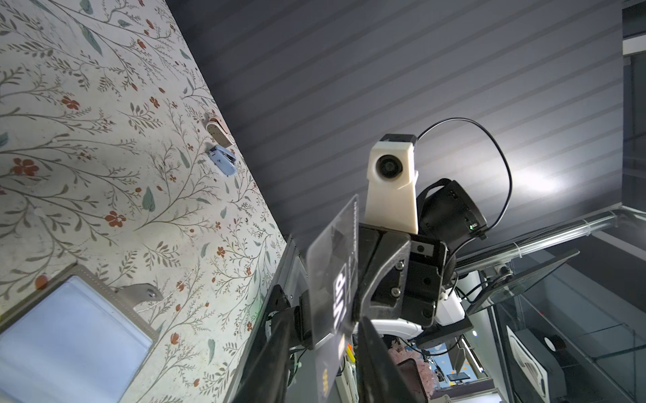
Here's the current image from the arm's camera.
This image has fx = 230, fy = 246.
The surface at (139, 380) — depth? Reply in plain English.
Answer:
21.6 cm from the camera.
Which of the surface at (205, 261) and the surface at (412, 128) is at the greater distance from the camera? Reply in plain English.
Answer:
the surface at (412, 128)
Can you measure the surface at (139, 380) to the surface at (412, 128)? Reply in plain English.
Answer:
Around 66.1 cm.
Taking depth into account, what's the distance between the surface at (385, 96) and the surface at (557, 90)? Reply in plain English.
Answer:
About 41.5 cm.
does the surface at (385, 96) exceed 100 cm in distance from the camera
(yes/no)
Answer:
no
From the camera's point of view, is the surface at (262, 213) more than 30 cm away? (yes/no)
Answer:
yes
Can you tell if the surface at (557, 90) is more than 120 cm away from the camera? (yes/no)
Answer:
no
